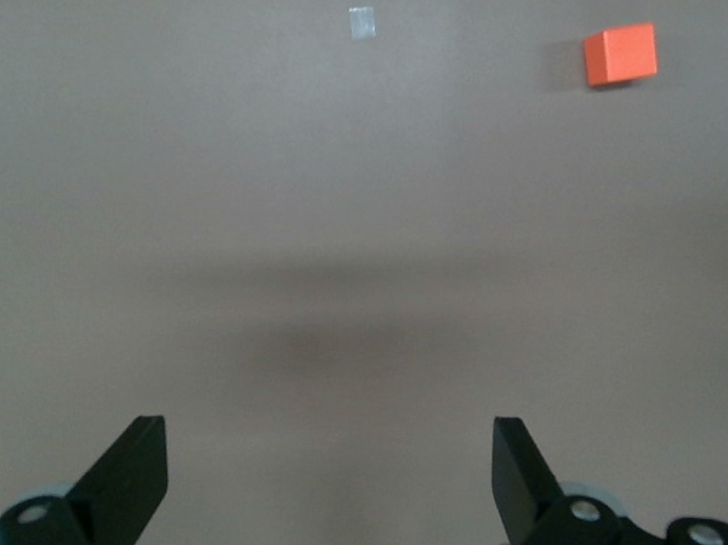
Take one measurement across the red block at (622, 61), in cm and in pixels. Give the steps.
Physical size ≈ 5.1 cm
Edge pixels: (617, 27), (625, 81)
Size in pixels = √((625 − 617)² + (81 − 27)²) = 55 px
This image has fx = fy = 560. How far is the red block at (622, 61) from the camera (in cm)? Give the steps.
Distance = focal length × physical size ÷ size in pixels = 560 × 5.1 ÷ 55 = 51.9 cm
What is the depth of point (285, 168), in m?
0.58
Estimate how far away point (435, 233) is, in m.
0.60
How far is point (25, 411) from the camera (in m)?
0.61
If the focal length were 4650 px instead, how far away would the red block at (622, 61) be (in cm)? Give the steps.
Distance = focal length × physical size ÷ size in pixels = 4650 × 5.1 ÷ 55 = 431.2 cm
